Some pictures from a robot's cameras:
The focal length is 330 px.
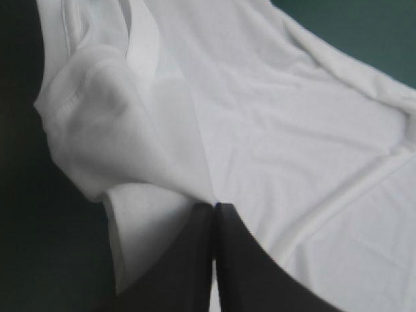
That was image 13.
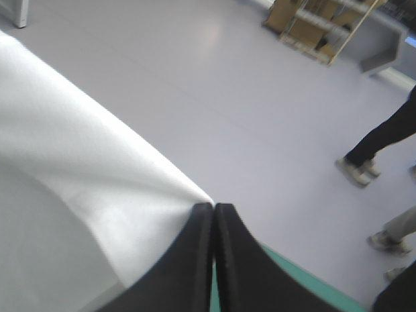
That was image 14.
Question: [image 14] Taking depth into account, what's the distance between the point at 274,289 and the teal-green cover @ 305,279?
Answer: 70.3 centimeters

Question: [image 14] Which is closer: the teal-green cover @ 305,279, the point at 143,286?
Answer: the point at 143,286

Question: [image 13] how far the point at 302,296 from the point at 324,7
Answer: 54.6 centimeters

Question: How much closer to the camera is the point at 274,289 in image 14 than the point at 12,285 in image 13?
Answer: 24.5 centimeters

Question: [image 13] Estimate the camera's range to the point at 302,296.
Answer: 6.7 centimeters

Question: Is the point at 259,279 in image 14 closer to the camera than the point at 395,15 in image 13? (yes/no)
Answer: yes

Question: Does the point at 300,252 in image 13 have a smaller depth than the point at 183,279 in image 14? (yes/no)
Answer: no

